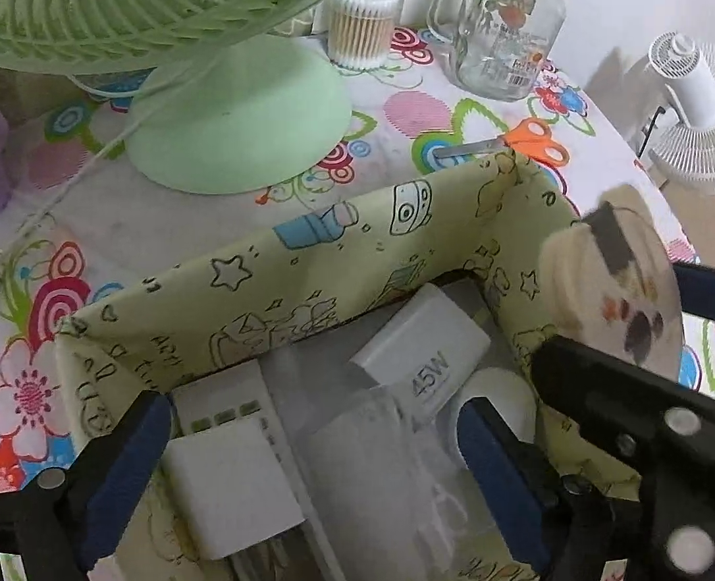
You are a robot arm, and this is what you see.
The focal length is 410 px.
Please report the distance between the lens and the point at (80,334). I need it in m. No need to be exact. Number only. 0.11
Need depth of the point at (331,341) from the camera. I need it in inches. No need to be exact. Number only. 8
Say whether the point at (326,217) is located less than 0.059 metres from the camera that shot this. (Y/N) N
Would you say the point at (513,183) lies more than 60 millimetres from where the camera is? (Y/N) Y
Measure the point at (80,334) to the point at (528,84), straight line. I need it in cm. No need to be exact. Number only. 36
